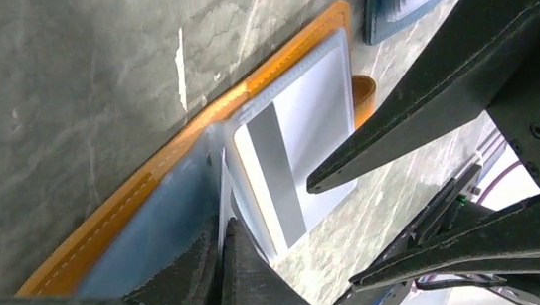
**What's the distance from my viewpoint to the spot at pixel [48, 243]?**
4.3 inches

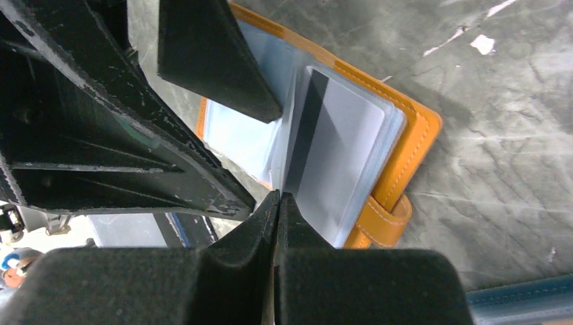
**What's the distance from my viewpoint to the spot at pixel [90, 212]?**
4.3 inches

